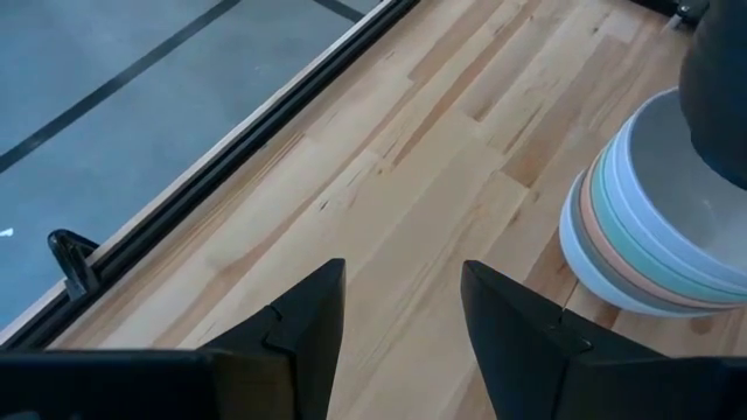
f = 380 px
Would a move to the left bring the gripper in line with the white bowl located at column 665, row 165?
No.
Camera distance of the white bowl located at column 665, row 165? A rough figure will do.
26cm.
